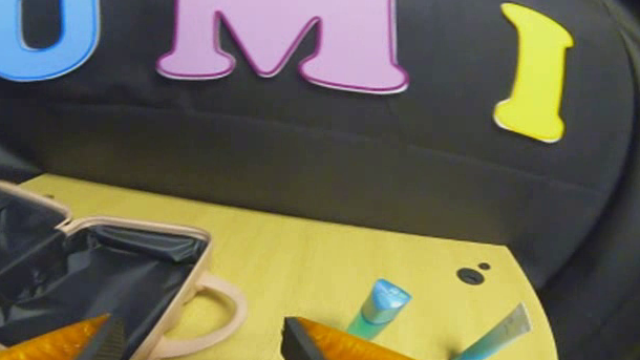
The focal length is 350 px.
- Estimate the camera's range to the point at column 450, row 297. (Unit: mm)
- 501 millimeters
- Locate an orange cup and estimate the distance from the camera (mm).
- no orange cup visible
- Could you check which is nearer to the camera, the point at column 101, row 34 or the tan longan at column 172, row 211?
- tan longan not found
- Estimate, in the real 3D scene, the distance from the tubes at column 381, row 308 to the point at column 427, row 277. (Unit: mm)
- 299 millimeters
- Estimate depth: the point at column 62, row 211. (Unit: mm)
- 385 millimeters
